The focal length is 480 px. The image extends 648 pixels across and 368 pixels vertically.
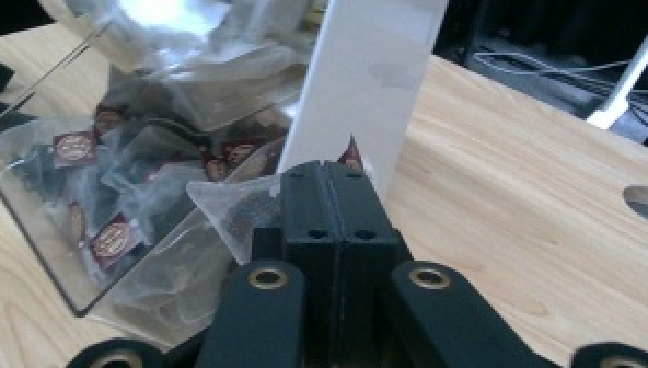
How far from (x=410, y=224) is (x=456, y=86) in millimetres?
220

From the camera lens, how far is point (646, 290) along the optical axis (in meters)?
0.319

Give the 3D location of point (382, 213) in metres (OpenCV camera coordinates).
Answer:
(0.011, 0.006, 0.093)

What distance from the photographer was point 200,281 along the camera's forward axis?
0.212m

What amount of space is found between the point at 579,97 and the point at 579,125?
158.3 cm

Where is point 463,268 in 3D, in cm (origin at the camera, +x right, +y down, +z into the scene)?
(8.6, 5.3, 30.9)

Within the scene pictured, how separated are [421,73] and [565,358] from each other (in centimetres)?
17.2

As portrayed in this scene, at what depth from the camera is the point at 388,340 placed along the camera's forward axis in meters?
0.078

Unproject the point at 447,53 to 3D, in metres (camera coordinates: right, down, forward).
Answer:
(0.443, -0.474, 1.781)

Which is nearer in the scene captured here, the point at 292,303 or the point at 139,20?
the point at 292,303

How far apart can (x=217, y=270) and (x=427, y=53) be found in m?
0.144

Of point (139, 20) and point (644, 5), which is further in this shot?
point (644, 5)

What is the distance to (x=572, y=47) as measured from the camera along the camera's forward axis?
2049 mm

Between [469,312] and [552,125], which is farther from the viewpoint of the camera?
[552,125]

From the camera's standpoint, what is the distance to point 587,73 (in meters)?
2.006

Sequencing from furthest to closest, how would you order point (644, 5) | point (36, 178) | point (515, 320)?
point (644, 5), point (515, 320), point (36, 178)

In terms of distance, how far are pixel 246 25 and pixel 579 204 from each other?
12.45 inches

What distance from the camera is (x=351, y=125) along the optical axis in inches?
8.55

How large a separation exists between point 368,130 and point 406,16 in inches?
2.16

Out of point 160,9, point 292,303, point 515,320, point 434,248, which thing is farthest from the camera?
point 434,248

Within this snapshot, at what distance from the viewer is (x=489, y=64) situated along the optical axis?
6.520 feet

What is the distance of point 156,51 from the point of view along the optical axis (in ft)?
0.494

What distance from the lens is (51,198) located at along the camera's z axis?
0.222m
